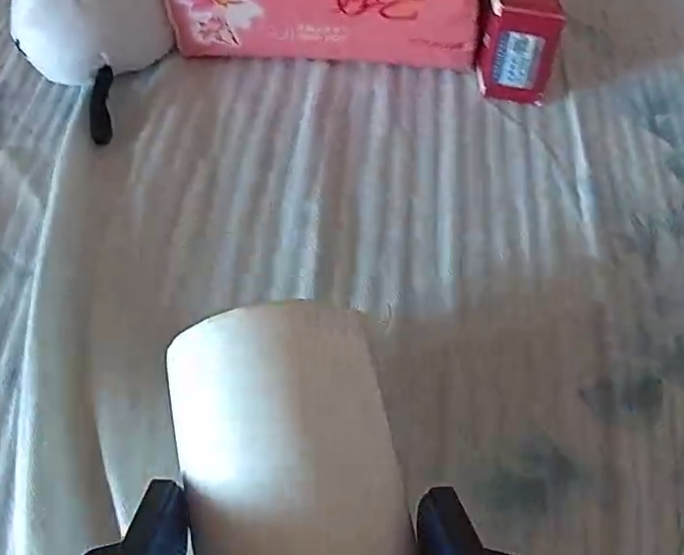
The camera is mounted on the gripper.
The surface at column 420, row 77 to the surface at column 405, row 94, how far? 0.013 m
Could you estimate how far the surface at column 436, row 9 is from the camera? 0.198 m
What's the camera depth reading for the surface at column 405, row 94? 0.223 m
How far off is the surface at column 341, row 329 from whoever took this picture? 0.115 m
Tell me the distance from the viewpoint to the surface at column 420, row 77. 0.229 m
